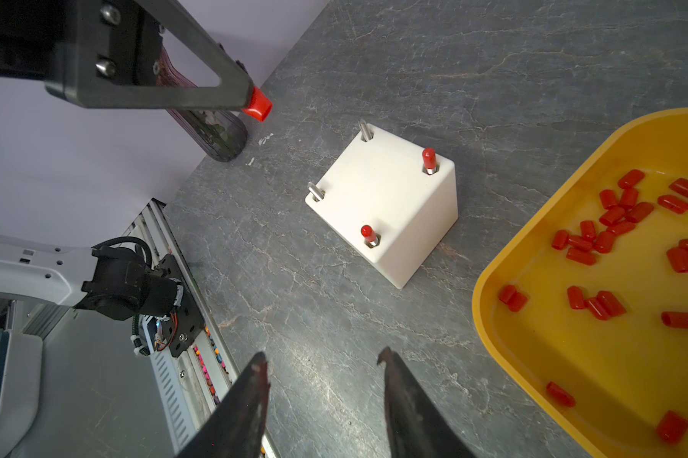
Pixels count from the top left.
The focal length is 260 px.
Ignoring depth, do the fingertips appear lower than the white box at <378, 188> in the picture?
Yes
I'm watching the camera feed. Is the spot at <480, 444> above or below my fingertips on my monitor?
Below
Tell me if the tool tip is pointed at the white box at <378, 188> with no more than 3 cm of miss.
No
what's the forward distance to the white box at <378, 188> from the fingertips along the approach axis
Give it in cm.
Around 17.1 cm
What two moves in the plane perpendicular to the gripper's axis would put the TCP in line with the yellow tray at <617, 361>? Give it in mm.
Right: 237 mm and down: 99 mm
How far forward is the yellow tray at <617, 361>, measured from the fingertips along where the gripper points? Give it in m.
Around 0.078 m
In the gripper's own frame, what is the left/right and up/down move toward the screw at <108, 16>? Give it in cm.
Left: 8.3 cm and up: 11.0 cm
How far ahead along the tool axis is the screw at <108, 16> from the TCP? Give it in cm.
Around 5.7 cm
